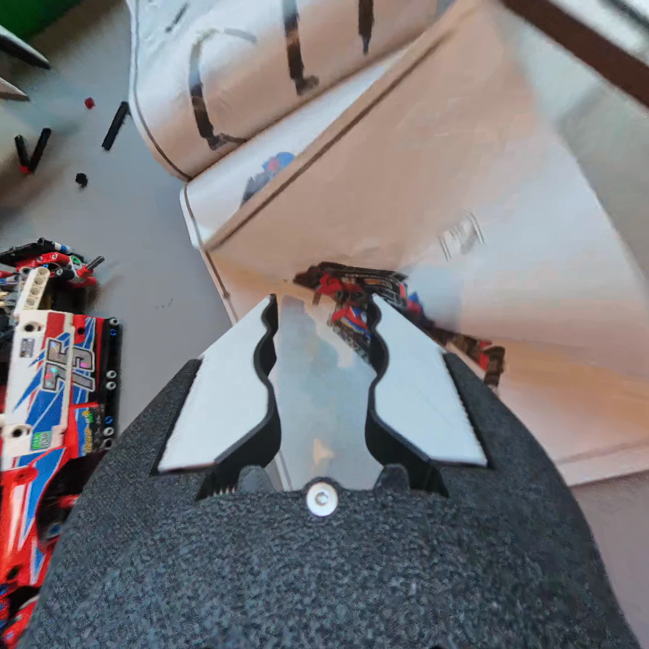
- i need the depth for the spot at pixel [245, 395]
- Approx. 7.8 centimeters.
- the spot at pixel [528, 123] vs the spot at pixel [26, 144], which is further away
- The spot at pixel [26, 144].
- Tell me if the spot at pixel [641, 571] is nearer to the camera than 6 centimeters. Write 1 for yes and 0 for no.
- 0
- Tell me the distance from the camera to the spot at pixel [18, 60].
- Approx. 32.6 centimeters.
